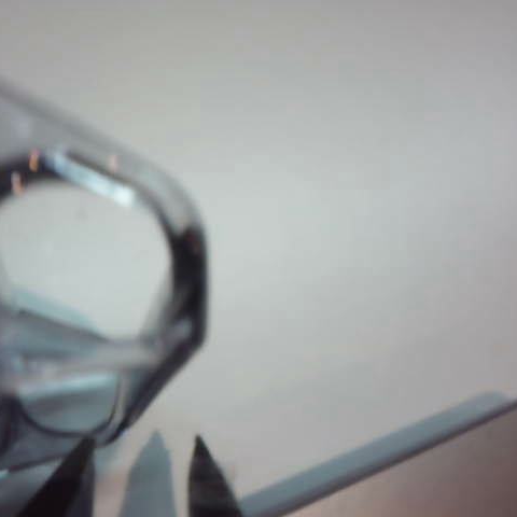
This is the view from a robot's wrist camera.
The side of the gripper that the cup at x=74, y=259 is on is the left.
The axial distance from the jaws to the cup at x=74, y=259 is 7 cm.
